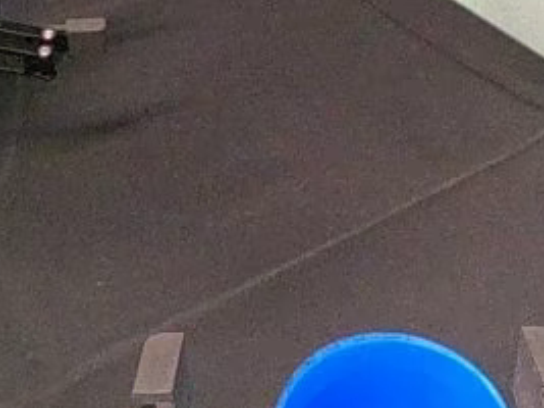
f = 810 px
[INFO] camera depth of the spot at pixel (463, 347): 34.4 centimetres
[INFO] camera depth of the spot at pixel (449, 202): 40.8 centimetres
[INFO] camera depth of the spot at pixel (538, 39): 87.8 centimetres
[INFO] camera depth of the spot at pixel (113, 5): 56.6 centimetres
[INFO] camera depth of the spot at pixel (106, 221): 40.9 centimetres
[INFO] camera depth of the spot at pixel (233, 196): 41.7 centimetres
